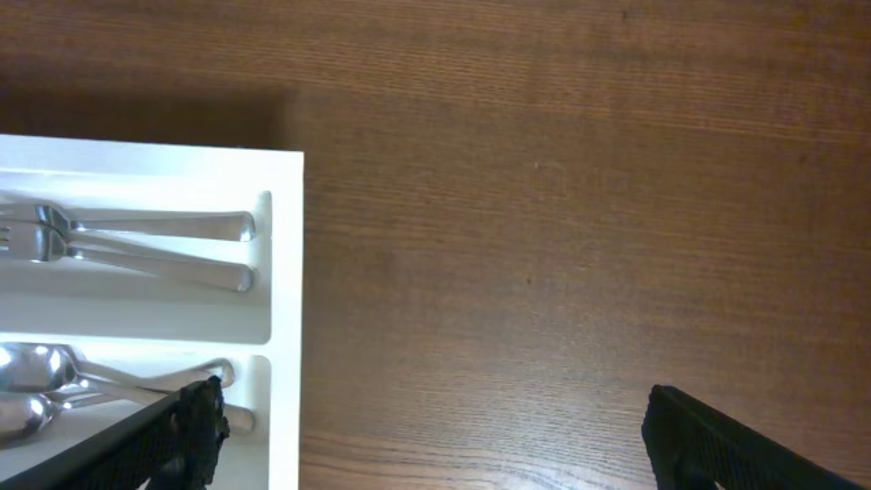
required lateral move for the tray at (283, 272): Left.
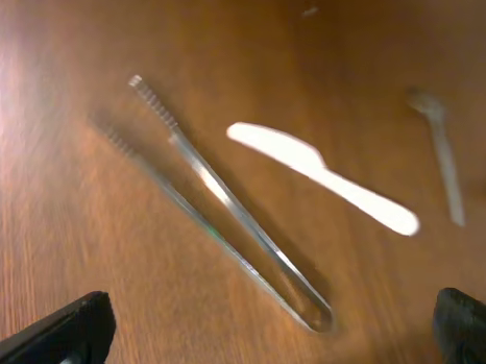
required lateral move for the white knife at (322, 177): Right.
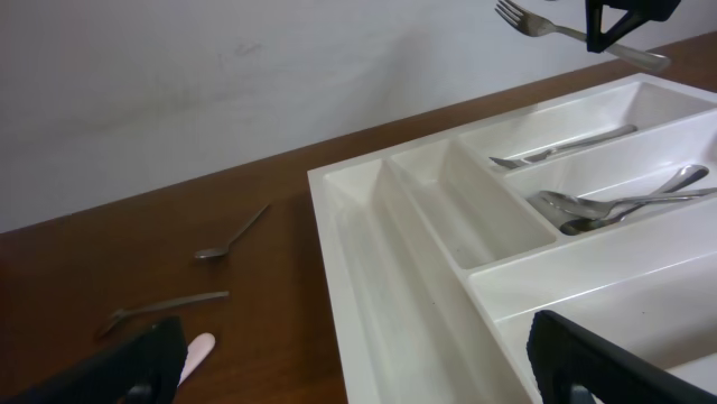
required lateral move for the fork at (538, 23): Right.
